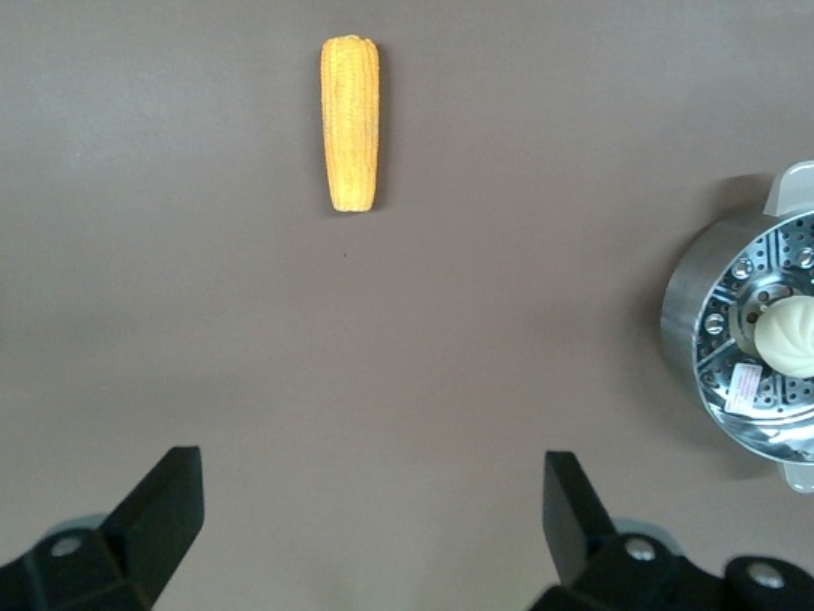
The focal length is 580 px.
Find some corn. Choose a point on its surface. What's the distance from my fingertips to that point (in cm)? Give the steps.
Where the fingertips would meet: at (378, 464), depth ≈ 16.4 cm
Corn: at (347, 59), depth ≈ 49.6 cm
Forward = object depth − fingertip depth = 49.6 − 16.4 = 33.2 cm
Right of the fingertips ≈ -4.8 cm
Down from the fingertips ≈ -22.6 cm
Total distance = √(forward² + right² + down²) = √(33.2² + (-4.8)² + (-22.6)²) = 40.4 cm
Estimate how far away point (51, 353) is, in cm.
60.3
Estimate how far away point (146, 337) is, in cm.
59.8
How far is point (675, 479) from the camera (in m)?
0.623
